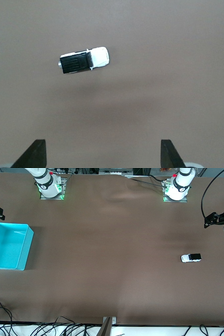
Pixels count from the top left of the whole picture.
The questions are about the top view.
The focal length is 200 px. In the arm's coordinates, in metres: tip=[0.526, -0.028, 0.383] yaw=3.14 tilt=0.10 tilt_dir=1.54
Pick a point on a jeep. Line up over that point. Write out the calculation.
Jeep: at (84, 61)
Spot straight below the gripper: (113, 65)
Gap right in the image ≈ -0.072 m
Gap up in the image ≈ 0.021 m
Image right, in the arm's axes = (cos(yaw), sin(yaw)) = (cos(3.14), sin(3.14)) = (-1.000, 0.002)
Image up, in the arm's axes = (-sin(yaw), cos(yaw)) = (-0.002, -1.000)
Move = gap right × image right + gap up × image up = -0.072 × (-1.000, 0.002) + 0.021 × (-0.002, -1.000) = (0.072, -0.021) m
Goal = tip + move = (0.526, -0.028) + (0.072, -0.021) = (0.598, -0.049) m
Distance to move = √(0.072² + (-0.021)²) = 0.075 m
Already lined up (within 0.02 m)? 0.075 ≥ 0.02, so no
